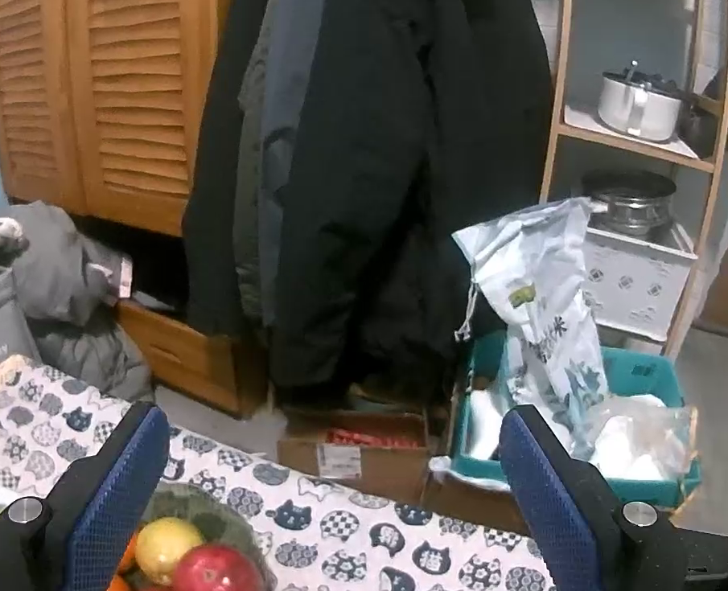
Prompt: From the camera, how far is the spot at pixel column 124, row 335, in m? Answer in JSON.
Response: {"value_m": 1.047}

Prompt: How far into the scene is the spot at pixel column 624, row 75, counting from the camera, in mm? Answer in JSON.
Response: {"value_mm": 697}

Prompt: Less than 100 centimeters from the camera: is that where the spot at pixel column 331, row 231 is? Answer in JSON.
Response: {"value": true}

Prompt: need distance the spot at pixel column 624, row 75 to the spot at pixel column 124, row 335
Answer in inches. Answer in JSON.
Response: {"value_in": 45.3}

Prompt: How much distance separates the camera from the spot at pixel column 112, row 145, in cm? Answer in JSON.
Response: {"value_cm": 83.9}

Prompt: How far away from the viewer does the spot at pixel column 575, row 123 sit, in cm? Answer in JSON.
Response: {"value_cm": 71.7}

